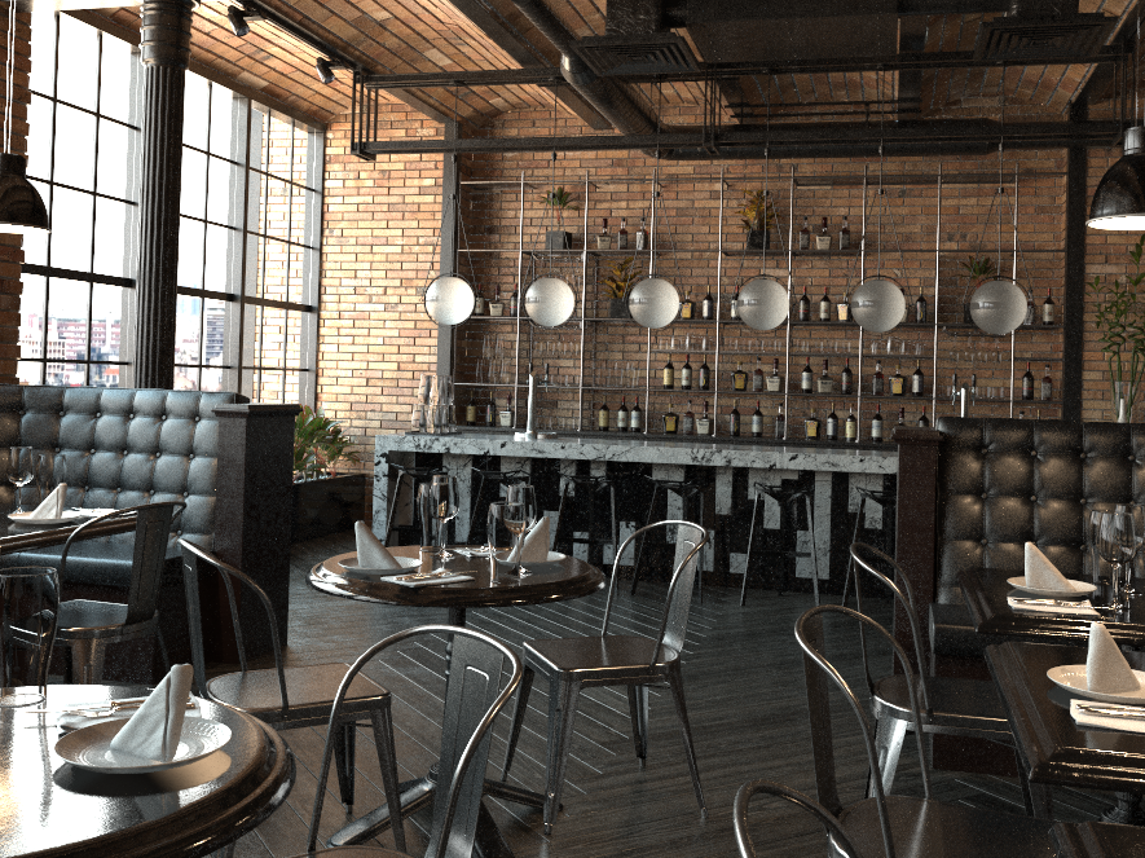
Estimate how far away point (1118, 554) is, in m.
2.91
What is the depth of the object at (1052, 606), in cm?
293.5
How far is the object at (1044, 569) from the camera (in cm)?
318.2
